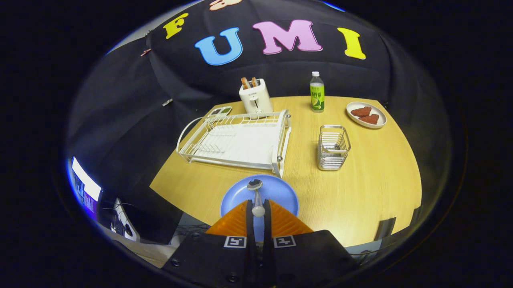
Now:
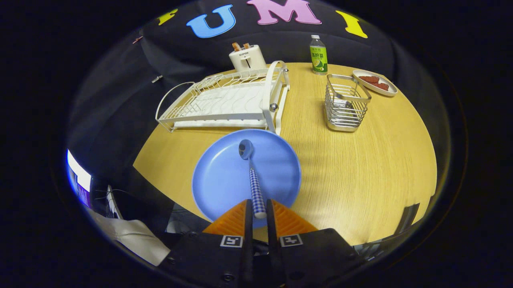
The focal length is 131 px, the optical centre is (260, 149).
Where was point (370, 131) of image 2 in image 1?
[352, 167]
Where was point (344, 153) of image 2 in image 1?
[328, 187]
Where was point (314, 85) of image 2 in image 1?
[312, 126]
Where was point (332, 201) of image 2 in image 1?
[317, 220]
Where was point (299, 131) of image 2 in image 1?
[297, 171]
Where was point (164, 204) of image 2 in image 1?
[171, 220]
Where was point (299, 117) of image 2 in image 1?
[298, 159]
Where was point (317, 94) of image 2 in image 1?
[313, 136]
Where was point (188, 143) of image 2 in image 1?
[209, 175]
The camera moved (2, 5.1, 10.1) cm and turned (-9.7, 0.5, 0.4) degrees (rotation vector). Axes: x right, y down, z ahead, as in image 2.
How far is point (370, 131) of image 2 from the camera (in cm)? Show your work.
In image 1: (352, 167)
Lens distortion: too large to triangulate
Depth by eye ~ 20.4 cm
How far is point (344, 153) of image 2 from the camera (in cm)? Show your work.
In image 1: (328, 187)
Lens distortion: too large to triangulate
Depth by eye ~ 19.7 cm
